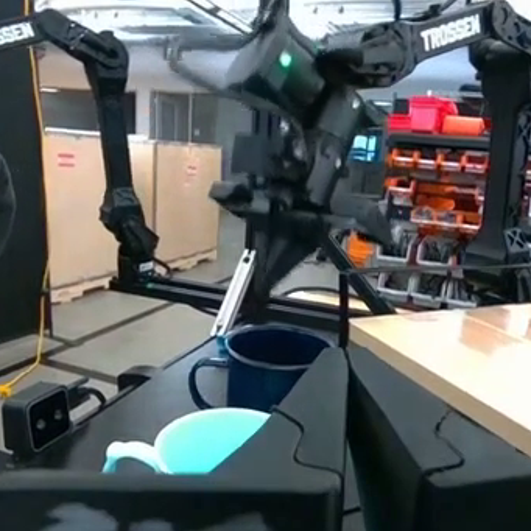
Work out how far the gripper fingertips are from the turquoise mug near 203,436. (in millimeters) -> 226 mm
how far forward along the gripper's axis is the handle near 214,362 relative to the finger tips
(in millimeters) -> 313 mm
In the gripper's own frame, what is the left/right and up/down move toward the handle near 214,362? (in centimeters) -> 8.5 cm left / 17.7 cm down
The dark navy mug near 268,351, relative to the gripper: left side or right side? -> left
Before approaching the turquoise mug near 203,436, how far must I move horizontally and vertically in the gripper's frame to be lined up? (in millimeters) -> 67 mm left / 143 mm down
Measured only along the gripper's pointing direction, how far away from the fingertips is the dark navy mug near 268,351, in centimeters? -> 33.2 cm
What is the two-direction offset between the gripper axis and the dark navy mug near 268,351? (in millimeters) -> 36 mm left / 175 mm down
